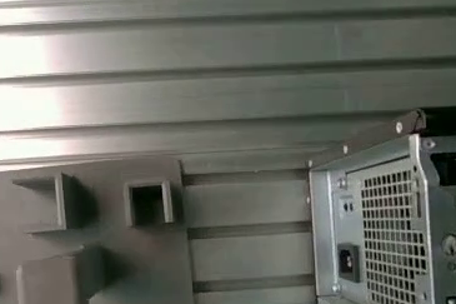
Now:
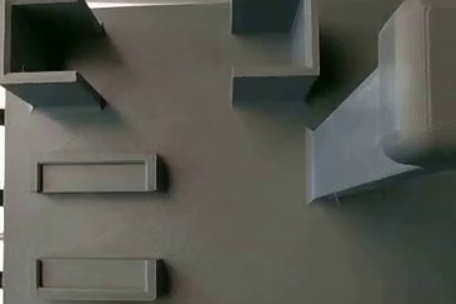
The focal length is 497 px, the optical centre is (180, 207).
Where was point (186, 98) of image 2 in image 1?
[3, 233]
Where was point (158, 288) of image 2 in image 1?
out of view
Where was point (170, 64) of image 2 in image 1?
out of view
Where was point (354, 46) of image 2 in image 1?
[105, 192]
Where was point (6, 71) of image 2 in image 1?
out of view
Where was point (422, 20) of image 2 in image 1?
[22, 277]
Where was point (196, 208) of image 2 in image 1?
[16, 302]
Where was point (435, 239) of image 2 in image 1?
out of view
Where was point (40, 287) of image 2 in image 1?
out of view
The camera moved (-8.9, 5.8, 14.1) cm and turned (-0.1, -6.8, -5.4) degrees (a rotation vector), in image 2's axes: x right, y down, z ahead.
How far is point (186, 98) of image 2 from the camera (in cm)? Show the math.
Match in image 1: (3, 233)
Lens distortion: small
Corrected for the turn = (3, 233) rotated by (0.1, 6.8, 5.4) degrees = (65, 218)
Shift in x = 65 - 186 = -121 px
Pixels from centre = 65 - 180 = -115 px
Depth = (focal length × move right - pixels from centre × move ahead) / shift = (497 × (-8.9) - (-115) × 14.1) / (-121) = (-4423.3 - (-1621.5)) / (-121) = -2801.8 / (-121) = 23.2 cm
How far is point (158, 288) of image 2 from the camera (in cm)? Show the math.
Match in image 1: out of view, so can't triangulate
Depth by eye ≈ 21.8 cm
